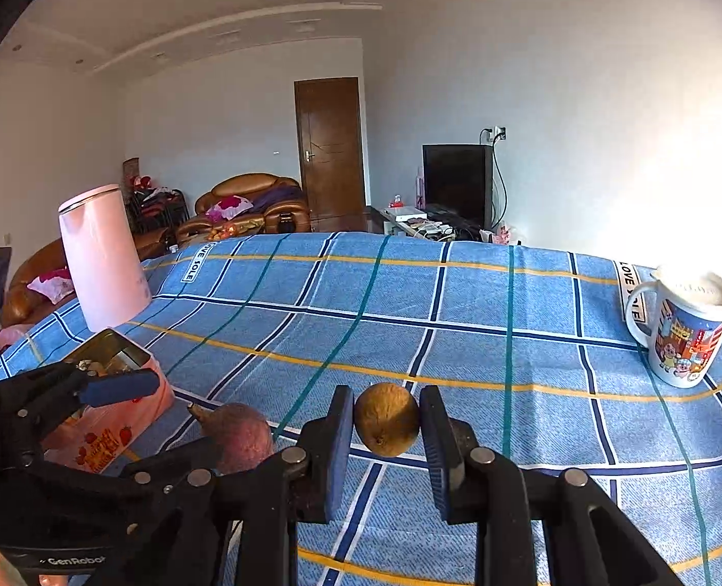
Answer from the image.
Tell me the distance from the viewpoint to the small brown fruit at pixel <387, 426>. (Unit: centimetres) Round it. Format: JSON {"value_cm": 11}
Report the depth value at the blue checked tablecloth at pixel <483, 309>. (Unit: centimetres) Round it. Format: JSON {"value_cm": 31}
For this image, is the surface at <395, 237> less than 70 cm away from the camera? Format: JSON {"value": true}
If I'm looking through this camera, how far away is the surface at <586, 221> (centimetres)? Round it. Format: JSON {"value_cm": 99}
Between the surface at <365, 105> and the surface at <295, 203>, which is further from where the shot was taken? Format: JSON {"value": "surface at <365, 105>"}
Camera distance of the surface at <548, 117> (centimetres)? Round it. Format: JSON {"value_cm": 103}
